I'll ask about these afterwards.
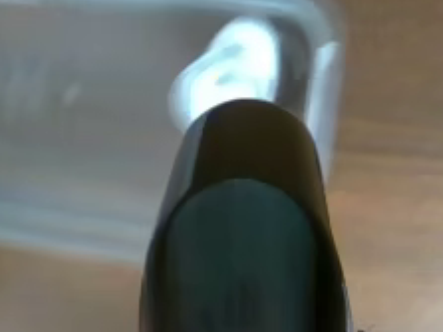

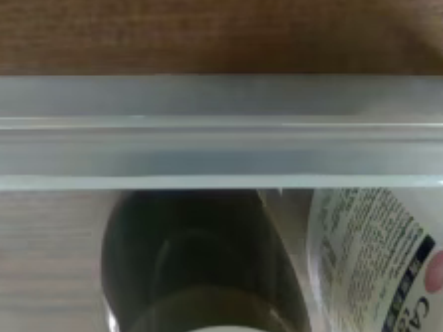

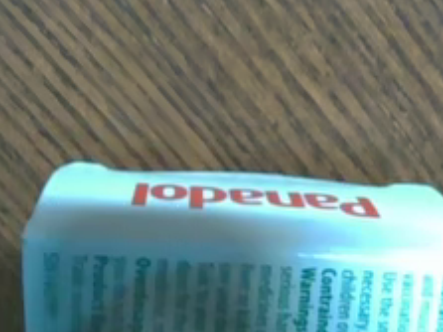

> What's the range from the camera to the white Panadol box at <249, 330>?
66 mm
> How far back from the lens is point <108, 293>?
65 mm
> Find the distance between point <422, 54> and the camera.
89 mm
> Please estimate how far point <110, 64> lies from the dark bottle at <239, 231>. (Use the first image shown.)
319 mm
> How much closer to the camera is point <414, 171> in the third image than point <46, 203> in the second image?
87 mm
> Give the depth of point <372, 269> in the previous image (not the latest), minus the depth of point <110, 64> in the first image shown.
-289 mm
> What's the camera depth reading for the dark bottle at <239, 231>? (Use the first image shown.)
95 mm
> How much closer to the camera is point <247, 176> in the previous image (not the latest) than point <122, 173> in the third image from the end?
334 mm
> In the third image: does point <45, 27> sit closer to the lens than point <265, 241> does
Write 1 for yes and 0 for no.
0
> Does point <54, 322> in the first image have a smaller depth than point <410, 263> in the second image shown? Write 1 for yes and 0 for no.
0
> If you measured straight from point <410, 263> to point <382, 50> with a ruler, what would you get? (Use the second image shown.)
84 mm
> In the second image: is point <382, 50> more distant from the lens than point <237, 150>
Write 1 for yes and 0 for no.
1
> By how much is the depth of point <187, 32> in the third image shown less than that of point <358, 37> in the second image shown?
79 mm
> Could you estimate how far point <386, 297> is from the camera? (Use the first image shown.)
391 mm
